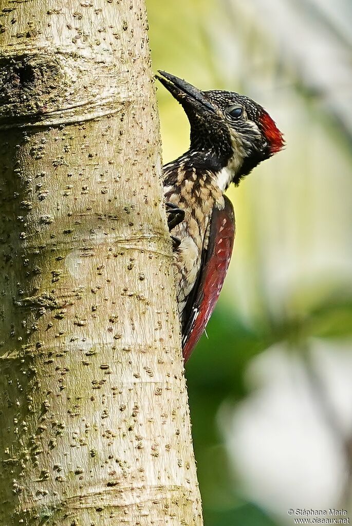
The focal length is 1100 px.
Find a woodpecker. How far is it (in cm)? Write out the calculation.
Location: (205, 188)
Opposite edges: (186, 359), (224, 92)
Span in pixels = √((224 − 186)² + (359 − 92)²) = 270 px
Physical span ≈ 14.4 cm
Distance = focal length × physical span ÷ span in pixels = 1100 × 14.4 ÷ 270 = 58.7 cm
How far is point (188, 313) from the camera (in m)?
0.57
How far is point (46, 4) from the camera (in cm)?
36.6
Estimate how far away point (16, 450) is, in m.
0.34
